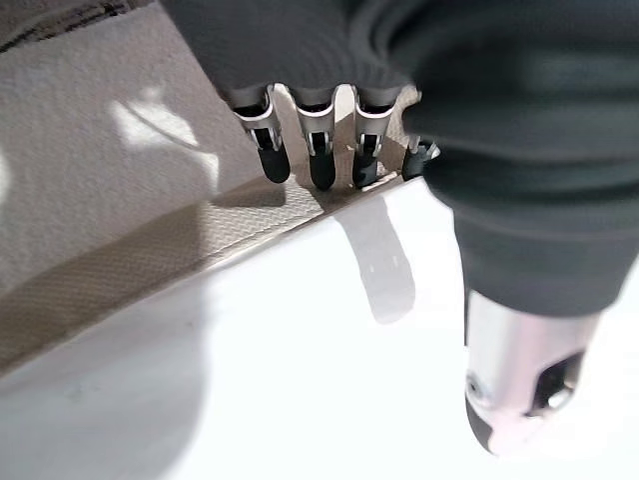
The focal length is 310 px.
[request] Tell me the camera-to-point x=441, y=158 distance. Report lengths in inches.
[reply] 2.5 in
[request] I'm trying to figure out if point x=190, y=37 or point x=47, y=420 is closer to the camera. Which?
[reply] point x=190, y=37
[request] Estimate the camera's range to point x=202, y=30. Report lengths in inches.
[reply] 2.6 in
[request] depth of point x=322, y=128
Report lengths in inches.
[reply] 5.6 in
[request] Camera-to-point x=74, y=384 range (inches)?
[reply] 5.1 in
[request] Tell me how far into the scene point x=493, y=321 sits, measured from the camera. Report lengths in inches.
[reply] 2.9 in
